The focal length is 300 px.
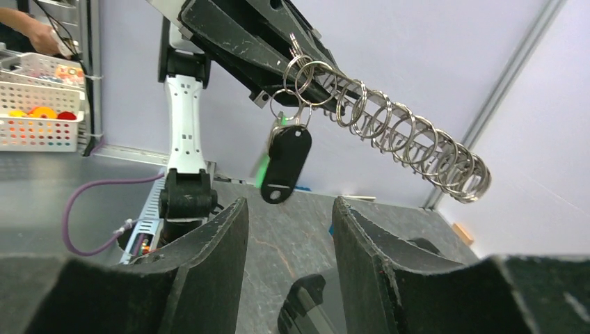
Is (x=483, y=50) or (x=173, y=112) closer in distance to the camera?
(x=173, y=112)

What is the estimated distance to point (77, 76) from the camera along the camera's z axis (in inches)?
36.38

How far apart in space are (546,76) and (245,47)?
85.6 centimetres

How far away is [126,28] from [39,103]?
1.101 feet

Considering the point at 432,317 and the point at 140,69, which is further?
the point at 140,69

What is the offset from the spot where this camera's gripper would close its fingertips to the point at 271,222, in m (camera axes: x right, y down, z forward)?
(-0.048, 0.107, 0.536)

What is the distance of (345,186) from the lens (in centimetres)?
94.6

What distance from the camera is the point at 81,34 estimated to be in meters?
0.60

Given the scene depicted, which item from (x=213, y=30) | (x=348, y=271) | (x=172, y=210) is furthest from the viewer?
(x=172, y=210)

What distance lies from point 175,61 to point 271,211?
38.1cm

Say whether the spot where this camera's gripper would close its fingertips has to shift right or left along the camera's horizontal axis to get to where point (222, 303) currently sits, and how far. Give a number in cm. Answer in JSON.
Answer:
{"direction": "left", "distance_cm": 2.0}

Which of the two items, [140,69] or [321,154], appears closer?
[140,69]

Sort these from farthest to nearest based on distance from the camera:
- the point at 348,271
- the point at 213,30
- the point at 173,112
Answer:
the point at 173,112
the point at 213,30
the point at 348,271

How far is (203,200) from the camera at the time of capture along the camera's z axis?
1.577 ft

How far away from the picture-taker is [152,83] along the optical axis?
0.70m

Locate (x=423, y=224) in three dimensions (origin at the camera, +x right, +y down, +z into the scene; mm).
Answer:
(375, 163, 865)

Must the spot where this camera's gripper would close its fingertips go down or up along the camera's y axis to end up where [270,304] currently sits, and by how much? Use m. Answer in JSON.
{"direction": "down", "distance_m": 0.210}

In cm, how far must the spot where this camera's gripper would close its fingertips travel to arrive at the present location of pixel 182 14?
13.9

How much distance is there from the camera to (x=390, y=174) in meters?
0.95

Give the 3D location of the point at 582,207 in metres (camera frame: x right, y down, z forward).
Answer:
(0.604, 0.081, 0.624)

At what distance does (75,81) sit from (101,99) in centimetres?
32.6

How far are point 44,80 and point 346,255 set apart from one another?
1072 millimetres

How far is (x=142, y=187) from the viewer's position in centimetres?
65.9

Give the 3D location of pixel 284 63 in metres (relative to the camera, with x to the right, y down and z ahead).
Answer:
(-0.006, -0.068, 0.194)

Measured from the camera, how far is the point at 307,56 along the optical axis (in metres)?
0.19

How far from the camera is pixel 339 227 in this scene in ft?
0.41

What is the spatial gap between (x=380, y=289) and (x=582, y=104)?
86.1 centimetres
